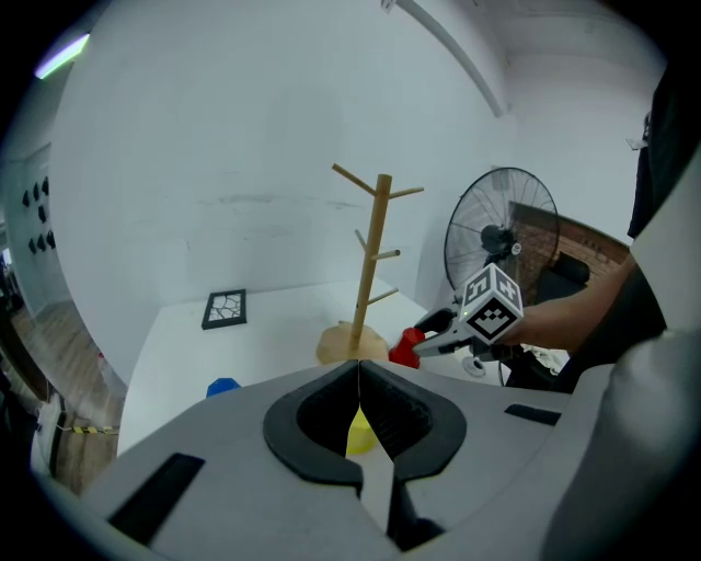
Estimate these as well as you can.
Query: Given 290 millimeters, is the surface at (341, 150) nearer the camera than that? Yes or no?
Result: no
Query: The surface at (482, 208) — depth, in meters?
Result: About 0.670 meters from the camera.
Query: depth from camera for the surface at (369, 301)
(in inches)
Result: The surface at (369, 301) sits about 12.0 inches away.
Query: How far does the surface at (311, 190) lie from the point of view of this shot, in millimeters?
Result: The depth is 456 millimeters.
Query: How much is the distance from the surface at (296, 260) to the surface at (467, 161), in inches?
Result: Somewhere around 44.0 inches.
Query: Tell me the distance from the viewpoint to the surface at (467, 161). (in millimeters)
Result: Estimated at 763 millimeters.
